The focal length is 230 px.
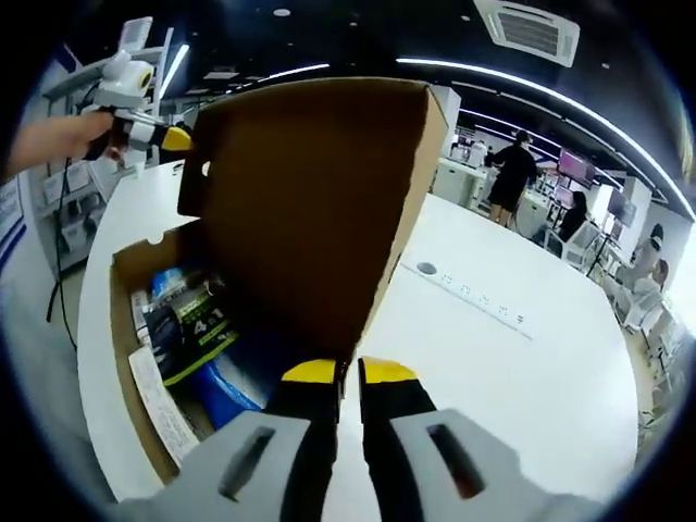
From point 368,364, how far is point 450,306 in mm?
287

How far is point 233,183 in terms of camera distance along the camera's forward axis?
0.209 metres

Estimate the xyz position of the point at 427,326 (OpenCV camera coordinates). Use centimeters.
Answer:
(11.1, 9.8, 29.9)

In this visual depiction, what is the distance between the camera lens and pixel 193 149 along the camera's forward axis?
21.9 centimetres

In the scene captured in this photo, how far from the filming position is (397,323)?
0.982 feet

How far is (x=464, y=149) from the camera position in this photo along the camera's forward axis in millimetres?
4634

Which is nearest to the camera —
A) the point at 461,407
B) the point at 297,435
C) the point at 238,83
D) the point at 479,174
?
the point at 297,435

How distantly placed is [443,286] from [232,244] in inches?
13.42

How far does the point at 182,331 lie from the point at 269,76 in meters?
7.257

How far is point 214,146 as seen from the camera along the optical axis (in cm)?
22.4

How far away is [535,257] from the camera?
22.71 inches

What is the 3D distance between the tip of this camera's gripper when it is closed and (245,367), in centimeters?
9.5

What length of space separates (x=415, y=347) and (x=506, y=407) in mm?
152

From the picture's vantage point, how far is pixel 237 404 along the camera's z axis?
12.6 cm

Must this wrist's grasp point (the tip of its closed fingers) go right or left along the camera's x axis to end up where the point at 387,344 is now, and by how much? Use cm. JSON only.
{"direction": "right", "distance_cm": 3.7}

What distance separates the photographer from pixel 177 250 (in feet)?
0.881

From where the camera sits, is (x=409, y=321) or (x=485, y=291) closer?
(x=409, y=321)

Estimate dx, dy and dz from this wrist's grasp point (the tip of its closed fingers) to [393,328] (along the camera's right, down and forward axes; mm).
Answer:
(47, 40, 162)

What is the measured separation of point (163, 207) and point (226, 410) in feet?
2.194

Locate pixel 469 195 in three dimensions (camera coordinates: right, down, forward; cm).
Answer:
(172.7, -88.7, 288.3)

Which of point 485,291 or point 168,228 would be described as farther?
point 168,228

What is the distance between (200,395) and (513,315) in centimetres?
46.5

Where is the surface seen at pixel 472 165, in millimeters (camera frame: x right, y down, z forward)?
(2853, -2104, 4438)

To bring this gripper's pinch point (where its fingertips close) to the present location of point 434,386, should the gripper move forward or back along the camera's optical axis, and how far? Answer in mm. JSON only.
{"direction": "forward", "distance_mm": 90}

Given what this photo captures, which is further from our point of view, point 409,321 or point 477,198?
point 477,198

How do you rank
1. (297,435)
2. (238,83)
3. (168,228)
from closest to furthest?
(297,435), (168,228), (238,83)

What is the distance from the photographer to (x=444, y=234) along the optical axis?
583 millimetres
